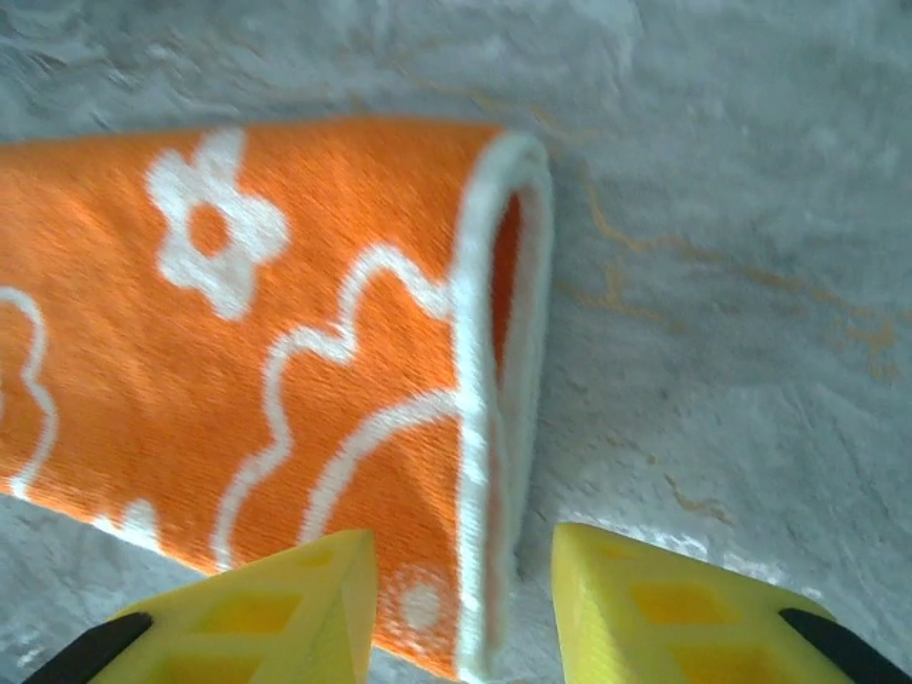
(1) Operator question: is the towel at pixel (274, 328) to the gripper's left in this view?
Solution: yes
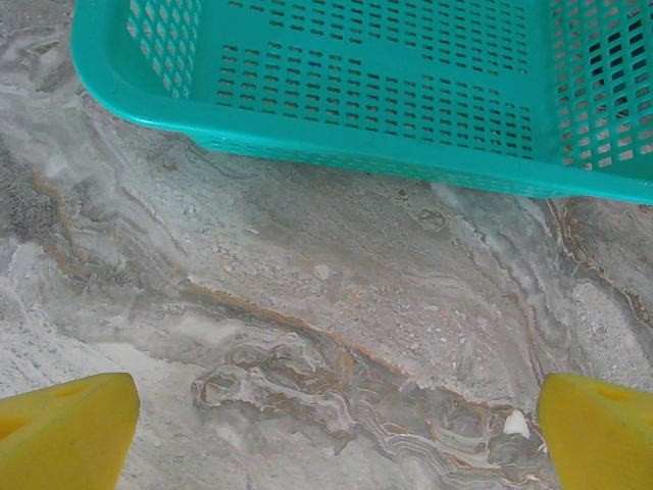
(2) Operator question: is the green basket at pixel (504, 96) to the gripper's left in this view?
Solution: no
